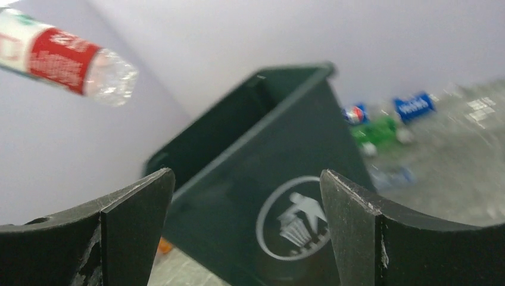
### How far away along the pointing direction is the bottle seen at 44,53 from the gripper fingertips?
A. 15.2 centimetres
B. 6.9 centimetres
A

### The bottle seen at 44,53: left or right of the hand?
A. right
B. left
B

### How far ahead of the fingertips, along the approach axis, is the bin seen at 248,158?
A. 19.2 centimetres
B. 9.6 centimetres
B

